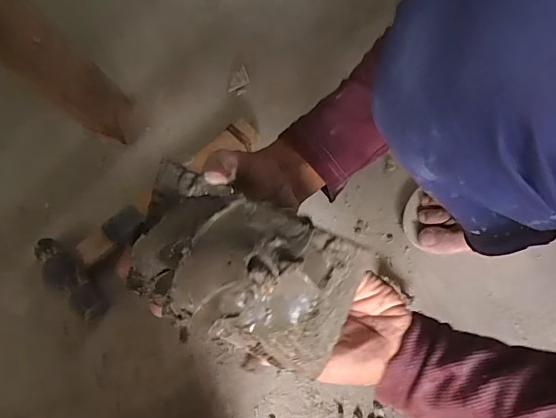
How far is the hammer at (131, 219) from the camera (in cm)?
51.6
